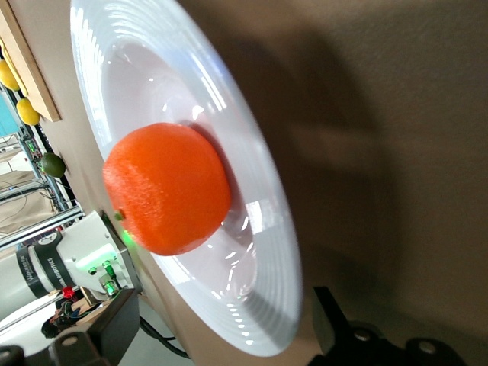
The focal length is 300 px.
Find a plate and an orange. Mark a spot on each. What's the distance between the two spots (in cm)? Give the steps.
Plate: pixel (149, 69), depth: about 15.7 cm
Orange: pixel (166, 184), depth: about 14.0 cm
Difference in the image plane: about 6.3 cm
Depth difference = 15.7 - 14.0 = 1.7 cm
Distance = sqrt(difference in the image plane^2 + depth difference^2) = sqrt(6.3^2 + 1.7^2) = 6.5 cm
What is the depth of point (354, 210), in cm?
11.4
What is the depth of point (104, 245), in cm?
66.0
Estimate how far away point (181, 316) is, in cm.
48.4
